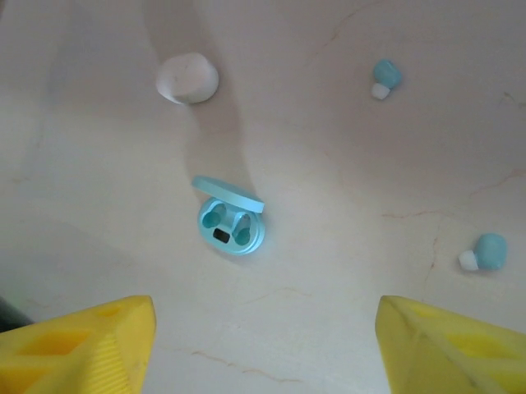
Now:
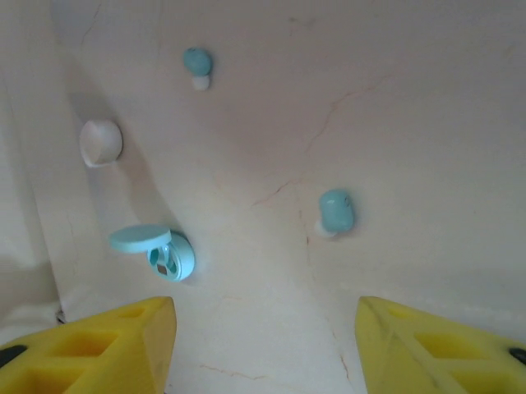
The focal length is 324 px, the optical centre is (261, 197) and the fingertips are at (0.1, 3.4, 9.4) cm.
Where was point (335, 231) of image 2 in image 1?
[479, 267]
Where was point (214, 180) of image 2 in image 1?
[338, 176]
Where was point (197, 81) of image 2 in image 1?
[379, 89]
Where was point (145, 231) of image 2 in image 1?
[235, 188]
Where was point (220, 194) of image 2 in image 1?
[339, 190]
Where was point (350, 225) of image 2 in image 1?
[499, 267]
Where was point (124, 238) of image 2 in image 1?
[222, 186]
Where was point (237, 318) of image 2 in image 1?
[292, 313]
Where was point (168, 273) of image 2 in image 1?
[231, 243]
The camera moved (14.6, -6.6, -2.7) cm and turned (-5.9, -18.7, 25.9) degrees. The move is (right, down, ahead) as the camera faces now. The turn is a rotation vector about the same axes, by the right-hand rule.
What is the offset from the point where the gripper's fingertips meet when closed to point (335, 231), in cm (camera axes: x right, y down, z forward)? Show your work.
Match in image 1: (479, 267)
Lens distortion: small
Corrected for the turn = (479, 267) rotated by (5.9, 18.7, -25.9) degrees = (687, 84)
Parallax in x = 687 - 335 = 352 px
Pixels from centre = 687 - 261 = 426 px
Depth = (focal length * move right - pixels from centre * move ahead) / parallax = (324 * 14.6 - 426 * (-2.7)) / 352 = (4730.4 - (-1150.2)) / 352 = 5880.6 / 352 = 16.7 cm
Right of the camera = (x - centre x) * depth / focal length = (335 - 261) * 16.7 / 324 = 3.8 cm
Down from the camera = (y - centre y) * depth / focal length = (231 - 197) * 16.7 / 324 = 1.8 cm
Offset = (right, down, depth) - fingertips = (3.8, 1.8, 16.7) - (0.1, 3.4, 9.4) = (3.7, -1.6, 7.3) cm
Between the fingers? no
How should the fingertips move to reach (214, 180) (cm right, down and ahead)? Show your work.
Match in image 1: (338, 176)
Lens distortion: small
Corrected for the turn = (338, 176) rotated by (5.9, 18.7, -25.9) degrees = (434, 75)
Parallax in x = 434 - 214 = 220 px
Pixels from centre = 434 - 261 = 173 px
Depth = (focal length * move right - pixels from centre * move ahead) / parallax = (324 * 14.6 - 173 * (-2.7)) / 220 = (4730.4 - (-467.1)) / 220 = 5197.5 / 220 = 23.6 cm
Right of the camera = (x - centre x) * depth / focal length = (214 - 261) * 23.6 / 324 = -3.4 cm
Down from the camera = (y - centre y) * depth / focal length = (180 - 197) * 23.6 / 324 = -1.2 cm
Offset = (right, down, depth) - fingertips = (-3.4, -1.2, 23.6) - (0.1, 3.4, 9.4) = (-3.5, -4.6, 14.2) cm
Between the fingers? no
